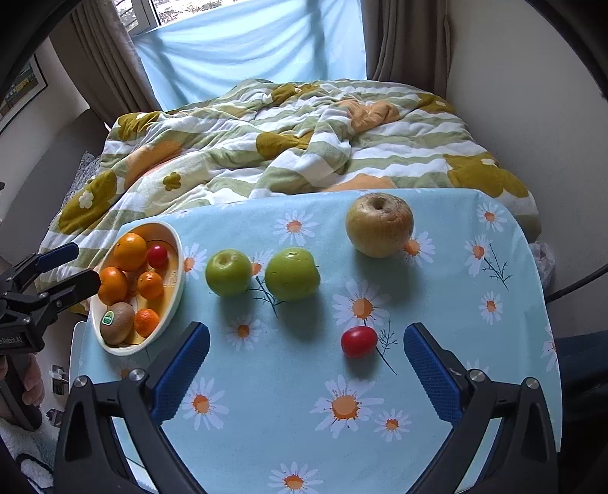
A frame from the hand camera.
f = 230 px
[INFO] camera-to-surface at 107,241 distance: 58.4 centimeters
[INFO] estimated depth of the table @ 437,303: 22.2 centimeters
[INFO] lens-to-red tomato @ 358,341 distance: 19.7 centimeters
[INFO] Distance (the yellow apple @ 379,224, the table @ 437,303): 11.2 centimeters
